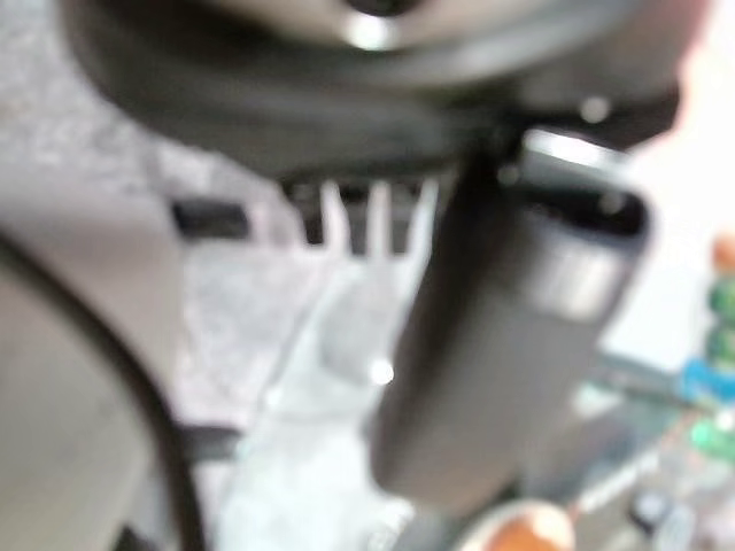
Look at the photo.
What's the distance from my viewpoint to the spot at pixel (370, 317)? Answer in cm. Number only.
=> 58.3
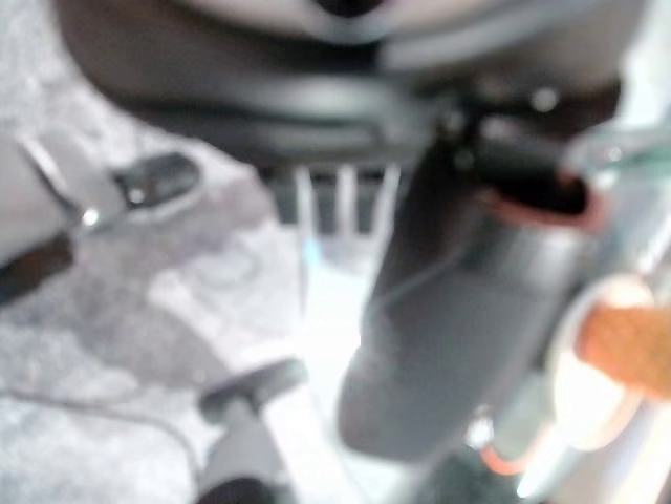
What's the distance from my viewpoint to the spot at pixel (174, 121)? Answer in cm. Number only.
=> 5.5
